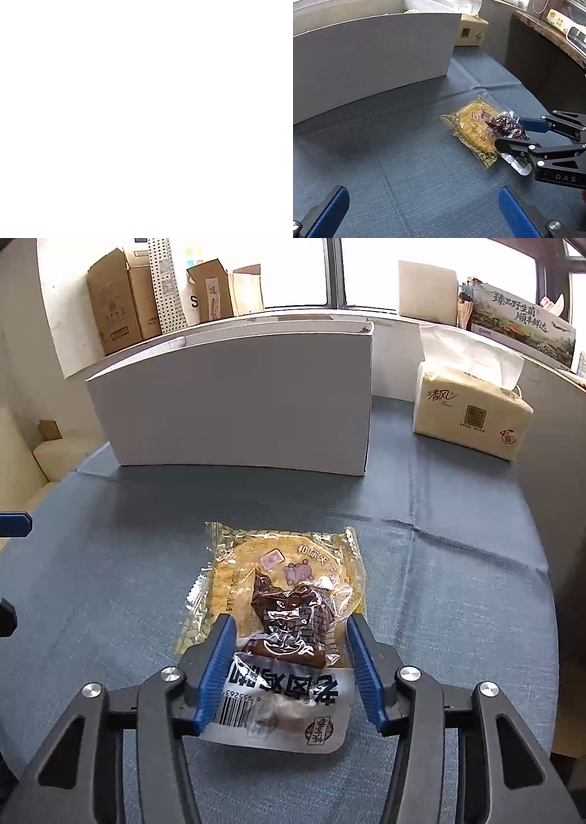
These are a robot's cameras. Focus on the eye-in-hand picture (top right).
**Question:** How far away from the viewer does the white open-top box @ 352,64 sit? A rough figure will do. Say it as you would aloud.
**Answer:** twenty centimetres

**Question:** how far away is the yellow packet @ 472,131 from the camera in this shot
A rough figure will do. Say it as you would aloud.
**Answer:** twenty-two centimetres

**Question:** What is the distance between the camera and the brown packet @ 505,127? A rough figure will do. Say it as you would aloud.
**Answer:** twenty-two centimetres

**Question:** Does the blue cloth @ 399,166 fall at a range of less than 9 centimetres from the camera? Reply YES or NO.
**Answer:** NO

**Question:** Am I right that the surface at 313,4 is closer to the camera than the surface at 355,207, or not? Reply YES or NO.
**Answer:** NO

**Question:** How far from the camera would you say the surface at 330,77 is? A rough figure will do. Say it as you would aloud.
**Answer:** nineteen centimetres

